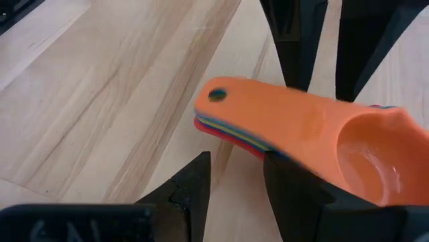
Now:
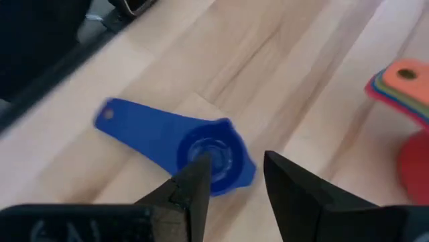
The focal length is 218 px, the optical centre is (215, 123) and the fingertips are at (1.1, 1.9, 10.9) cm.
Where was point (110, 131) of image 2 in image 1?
out of view
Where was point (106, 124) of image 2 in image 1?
out of view
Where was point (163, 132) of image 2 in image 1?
out of view
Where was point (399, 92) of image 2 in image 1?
[211, 118]
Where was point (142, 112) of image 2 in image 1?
out of view
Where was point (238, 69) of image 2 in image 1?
[63, 135]
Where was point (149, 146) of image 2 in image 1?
out of view
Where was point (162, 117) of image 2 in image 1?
out of view
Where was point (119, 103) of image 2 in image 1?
out of view
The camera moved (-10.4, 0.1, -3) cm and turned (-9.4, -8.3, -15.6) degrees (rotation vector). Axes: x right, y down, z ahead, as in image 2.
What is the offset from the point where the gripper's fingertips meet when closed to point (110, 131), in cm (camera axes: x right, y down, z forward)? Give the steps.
In image 1: out of view, so can't triangulate
Depth ≈ 16.5 cm
Right of the camera = (x - centre x) * depth / focal length = (110 - 215) * 16.5 / 218 = -7.9 cm
Down from the camera = (y - centre y) * depth / focal length = (131 - 123) * 16.5 / 218 = 0.6 cm
Offset = (right, down, depth) - fingertips = (-7.9, 0.6, 16.5) - (1.1, 1.9, 10.9) = (-9.0, -1.3, 5.6) cm
Would the fingertips close on that exact spot? no
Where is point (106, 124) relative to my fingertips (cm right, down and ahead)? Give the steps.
In image 1: out of view, so can't triangulate
Depth ≈ 16.8 cm
Right of the camera = (x - centre x) * depth / focal length = (106 - 215) * 16.8 / 218 = -8.4 cm
Down from the camera = (y - centre y) * depth / focal length = (124 - 123) * 16.8 / 218 = 0.1 cm
Offset = (right, down, depth) - fingertips = (-8.4, 0.1, 16.8) - (1.1, 1.9, 10.9) = (-9.5, -1.8, 5.9) cm
Would the fingertips close on that exact spot? no
